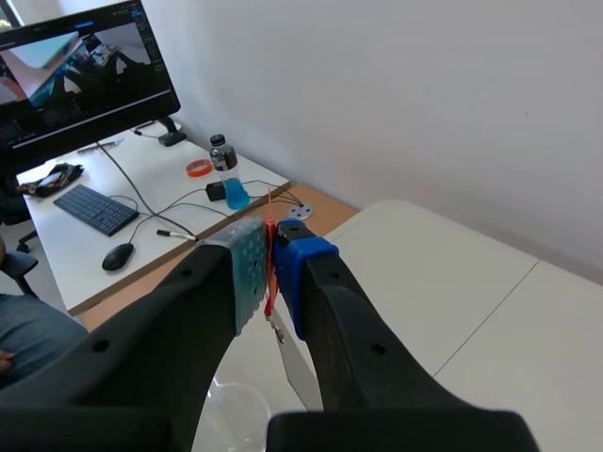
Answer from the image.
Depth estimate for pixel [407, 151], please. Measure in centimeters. Depth: 77.8cm.
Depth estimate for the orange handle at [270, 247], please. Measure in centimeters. Depth: 12.8cm.
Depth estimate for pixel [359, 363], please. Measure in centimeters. Depth: 6.2cm.
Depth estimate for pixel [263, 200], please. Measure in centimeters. Depth: 111.4cm.
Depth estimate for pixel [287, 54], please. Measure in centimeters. Depth: 91.0cm.
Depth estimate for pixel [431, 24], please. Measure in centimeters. Depth: 60.2cm.
